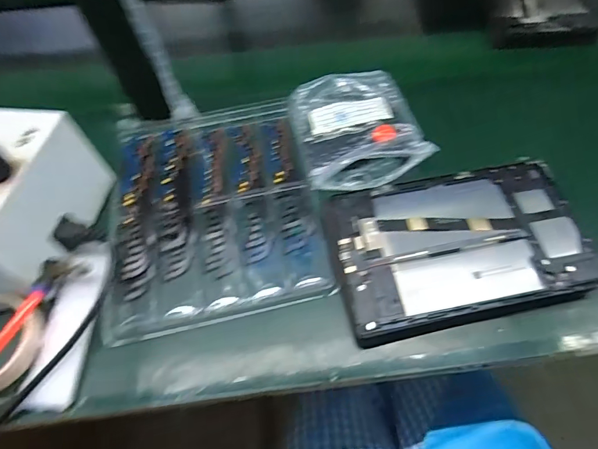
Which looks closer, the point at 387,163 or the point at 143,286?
the point at 143,286

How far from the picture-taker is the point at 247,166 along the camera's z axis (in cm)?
48.1

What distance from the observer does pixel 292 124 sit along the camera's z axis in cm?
50.4

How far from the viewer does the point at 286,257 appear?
0.407m

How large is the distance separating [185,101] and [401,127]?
0.281 m

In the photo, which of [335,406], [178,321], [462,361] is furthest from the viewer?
[335,406]

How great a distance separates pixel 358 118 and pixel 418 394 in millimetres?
373

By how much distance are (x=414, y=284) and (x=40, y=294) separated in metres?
0.344

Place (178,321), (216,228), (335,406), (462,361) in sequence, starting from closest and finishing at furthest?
(462,361)
(178,321)
(216,228)
(335,406)

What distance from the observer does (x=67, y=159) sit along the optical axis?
16.47 inches

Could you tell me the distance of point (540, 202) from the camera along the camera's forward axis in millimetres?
391

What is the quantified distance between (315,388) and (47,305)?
0.269m

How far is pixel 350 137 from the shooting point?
19.08 inches

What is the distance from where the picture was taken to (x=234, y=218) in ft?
1.442

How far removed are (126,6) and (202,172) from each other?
18.1 centimetres

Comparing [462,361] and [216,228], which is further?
[216,228]

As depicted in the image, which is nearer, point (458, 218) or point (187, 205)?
point (458, 218)

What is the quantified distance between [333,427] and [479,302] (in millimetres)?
273

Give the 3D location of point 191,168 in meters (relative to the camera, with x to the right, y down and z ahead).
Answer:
(-0.126, -0.066, 0.481)

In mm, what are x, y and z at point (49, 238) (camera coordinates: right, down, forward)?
(-239, 13, 405)

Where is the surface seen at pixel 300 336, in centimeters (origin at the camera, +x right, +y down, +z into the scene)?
(0.2, 10.4, 36.8)

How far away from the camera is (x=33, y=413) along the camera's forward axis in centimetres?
35.7

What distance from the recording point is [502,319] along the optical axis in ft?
1.177
